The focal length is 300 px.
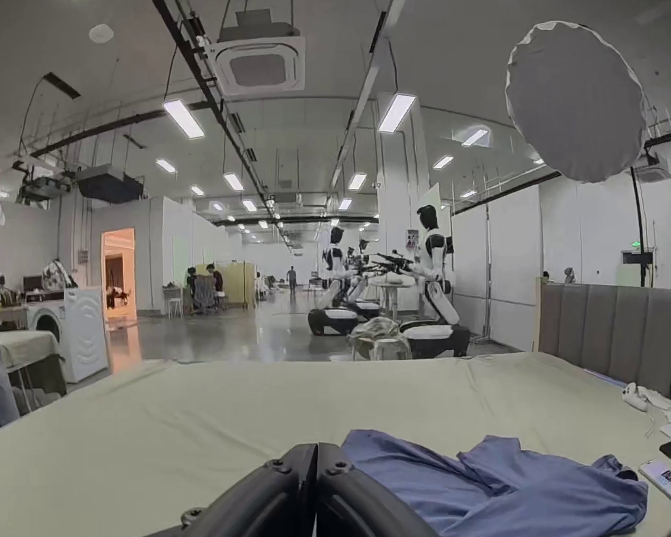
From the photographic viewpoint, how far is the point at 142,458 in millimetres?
410

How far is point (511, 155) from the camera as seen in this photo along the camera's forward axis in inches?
285.80

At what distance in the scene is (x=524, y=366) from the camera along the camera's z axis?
3.379 feet

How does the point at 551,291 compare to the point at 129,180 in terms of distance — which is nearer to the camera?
the point at 551,291

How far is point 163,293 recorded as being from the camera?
612.3cm

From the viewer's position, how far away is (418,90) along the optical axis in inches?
231.64

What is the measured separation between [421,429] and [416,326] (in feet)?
7.917

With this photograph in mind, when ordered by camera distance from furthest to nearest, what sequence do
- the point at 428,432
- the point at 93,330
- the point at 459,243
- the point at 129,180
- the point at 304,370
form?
1. the point at 129,180
2. the point at 459,243
3. the point at 93,330
4. the point at 304,370
5. the point at 428,432

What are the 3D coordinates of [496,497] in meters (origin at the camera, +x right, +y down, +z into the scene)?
(0.272, 0.350, 0.332)

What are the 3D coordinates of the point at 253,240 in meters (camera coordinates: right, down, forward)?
(-2.139, -0.783, 7.662)

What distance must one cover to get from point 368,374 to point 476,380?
391 millimetres

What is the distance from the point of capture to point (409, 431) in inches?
23.06

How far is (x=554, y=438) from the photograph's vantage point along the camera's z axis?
47.6 cm

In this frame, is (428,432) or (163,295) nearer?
(428,432)

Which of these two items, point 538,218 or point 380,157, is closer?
point 538,218

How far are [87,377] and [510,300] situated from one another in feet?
14.690

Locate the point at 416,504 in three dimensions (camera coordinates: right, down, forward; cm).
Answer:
(13.0, 34.4, 33.6)

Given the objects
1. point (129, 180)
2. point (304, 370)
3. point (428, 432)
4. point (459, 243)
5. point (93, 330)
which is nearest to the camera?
point (428, 432)

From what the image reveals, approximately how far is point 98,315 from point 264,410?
2.541m

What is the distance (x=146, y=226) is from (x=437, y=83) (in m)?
7.315

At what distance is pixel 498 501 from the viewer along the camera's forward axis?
0.318 meters

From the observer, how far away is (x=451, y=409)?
0.685 meters

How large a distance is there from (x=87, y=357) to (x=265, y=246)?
19.367 ft
